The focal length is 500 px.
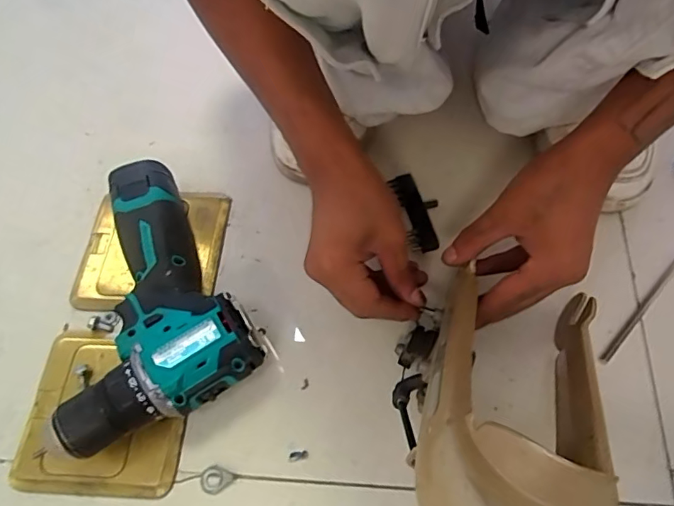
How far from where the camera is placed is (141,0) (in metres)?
0.627

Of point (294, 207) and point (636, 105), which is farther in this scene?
point (294, 207)

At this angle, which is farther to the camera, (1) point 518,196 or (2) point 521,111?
(2) point 521,111

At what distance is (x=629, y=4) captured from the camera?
27.3cm

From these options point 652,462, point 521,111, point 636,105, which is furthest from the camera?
point 521,111

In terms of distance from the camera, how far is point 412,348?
1.158 feet

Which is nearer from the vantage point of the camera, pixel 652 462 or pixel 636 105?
pixel 636 105

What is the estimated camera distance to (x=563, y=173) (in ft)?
1.016

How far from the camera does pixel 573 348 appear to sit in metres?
0.341

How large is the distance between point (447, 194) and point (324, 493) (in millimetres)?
270

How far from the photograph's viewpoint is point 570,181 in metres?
0.308

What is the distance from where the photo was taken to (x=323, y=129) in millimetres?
342

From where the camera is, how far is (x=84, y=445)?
1.110 ft

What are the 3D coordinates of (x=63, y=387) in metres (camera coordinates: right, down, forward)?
(-0.211, 0.104, 0.394)

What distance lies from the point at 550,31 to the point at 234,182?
0.296 meters

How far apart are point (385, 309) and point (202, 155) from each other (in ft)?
0.871

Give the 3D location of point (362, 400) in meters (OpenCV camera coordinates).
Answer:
(0.020, 0.113, 0.378)

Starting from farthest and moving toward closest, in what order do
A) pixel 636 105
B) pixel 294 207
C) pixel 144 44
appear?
pixel 144 44 → pixel 294 207 → pixel 636 105

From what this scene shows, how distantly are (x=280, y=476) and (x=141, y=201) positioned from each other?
23.7 cm

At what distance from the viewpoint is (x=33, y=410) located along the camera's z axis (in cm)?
39.3

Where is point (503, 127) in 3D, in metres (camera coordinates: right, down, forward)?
(0.151, -0.114, 0.443)

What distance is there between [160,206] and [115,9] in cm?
36.2

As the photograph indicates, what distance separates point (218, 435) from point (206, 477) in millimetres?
29
